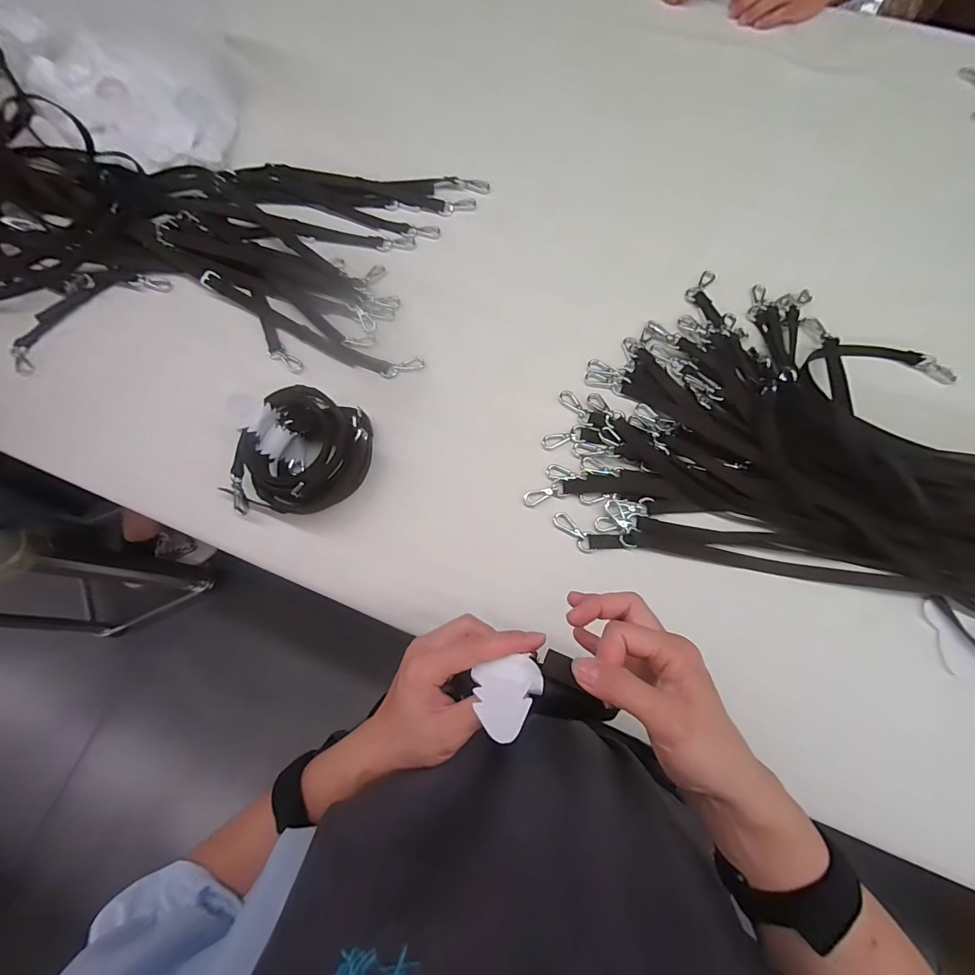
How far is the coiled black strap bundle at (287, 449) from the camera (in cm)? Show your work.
Edge pixels: (235, 449), (373, 449)
Physical size ~ 15.8 cm
Apparent size = 373 - 235 = 138 px
Focal length ~ 430 px
Depth = focal length * physical size / apparent size = 430 * 15.8 / 138 = 49.2 cm
